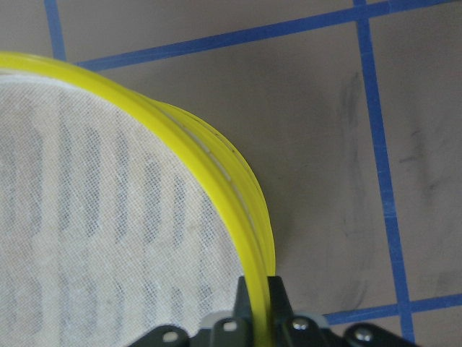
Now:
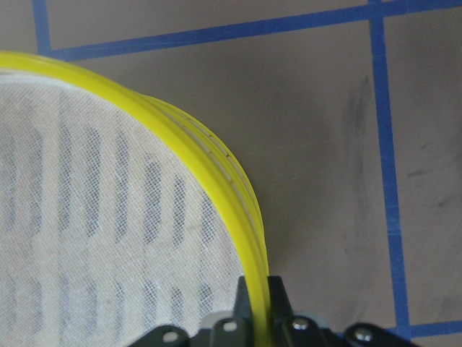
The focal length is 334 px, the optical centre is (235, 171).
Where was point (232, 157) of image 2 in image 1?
[237, 152]
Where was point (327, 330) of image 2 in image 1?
on the gripper
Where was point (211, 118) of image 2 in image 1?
[215, 118]
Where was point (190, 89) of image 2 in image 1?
[196, 93]
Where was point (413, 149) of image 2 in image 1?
[403, 137]
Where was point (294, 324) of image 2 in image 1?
on the gripper
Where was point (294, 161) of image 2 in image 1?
[294, 154]
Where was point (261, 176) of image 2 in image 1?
[264, 169]
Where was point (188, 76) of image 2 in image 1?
[193, 81]
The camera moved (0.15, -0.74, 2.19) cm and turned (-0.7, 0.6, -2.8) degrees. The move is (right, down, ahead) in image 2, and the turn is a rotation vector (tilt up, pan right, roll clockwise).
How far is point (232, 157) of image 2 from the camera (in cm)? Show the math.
Same point in image 1: (237, 152)
Lens distortion: small
Corrected for the turn = (237, 152) rotated by (0.7, -0.6, 2.8) degrees = (235, 148)
Shift in y = 148 - 157 = -9 px, too small to triangulate
Depth ~ 23.6 cm
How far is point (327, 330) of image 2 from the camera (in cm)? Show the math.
Same point in image 1: it moves with the camera, so can't triangulate
Depth ~ 11.8 cm
